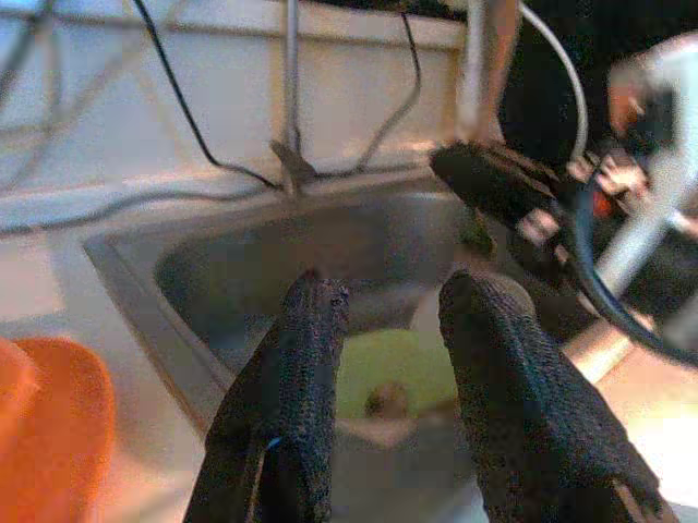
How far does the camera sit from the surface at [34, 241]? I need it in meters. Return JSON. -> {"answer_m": 0.425}
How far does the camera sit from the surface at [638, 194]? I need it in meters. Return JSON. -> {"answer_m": 0.161}
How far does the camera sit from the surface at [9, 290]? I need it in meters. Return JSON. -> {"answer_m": 0.348}
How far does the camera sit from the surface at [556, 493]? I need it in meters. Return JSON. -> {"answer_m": 0.057}
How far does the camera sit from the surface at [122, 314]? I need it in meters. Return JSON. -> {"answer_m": 0.321}
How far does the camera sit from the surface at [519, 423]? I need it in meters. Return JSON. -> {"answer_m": 0.064}
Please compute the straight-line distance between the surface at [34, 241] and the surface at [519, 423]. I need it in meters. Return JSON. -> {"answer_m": 0.494}
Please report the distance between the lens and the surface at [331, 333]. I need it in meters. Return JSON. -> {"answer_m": 0.080}
